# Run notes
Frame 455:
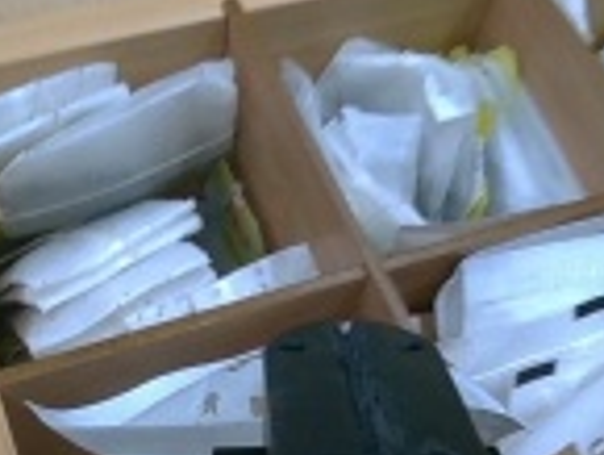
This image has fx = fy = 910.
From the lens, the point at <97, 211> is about 20.2 cm away.
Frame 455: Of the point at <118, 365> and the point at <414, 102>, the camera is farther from the point at <414, 102>.
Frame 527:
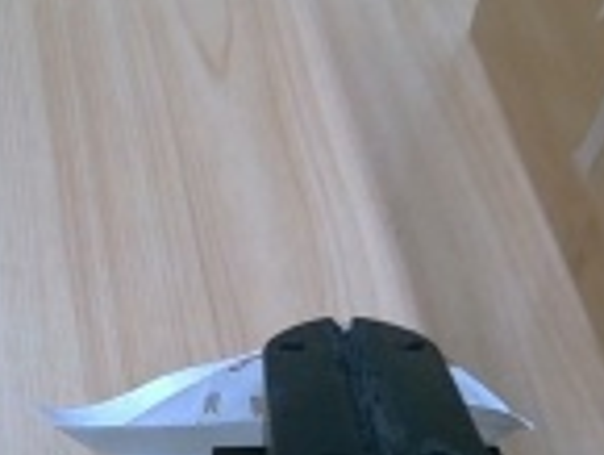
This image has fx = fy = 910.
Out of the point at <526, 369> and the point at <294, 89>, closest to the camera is the point at <526, 369>.
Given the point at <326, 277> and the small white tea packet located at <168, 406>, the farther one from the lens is the point at <326, 277>.
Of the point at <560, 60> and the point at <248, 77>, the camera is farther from the point at <248, 77>.
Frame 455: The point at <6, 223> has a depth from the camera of 19.6 cm.
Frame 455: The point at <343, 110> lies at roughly 20.1 cm from the camera.
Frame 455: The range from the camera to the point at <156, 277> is 18.1 cm.
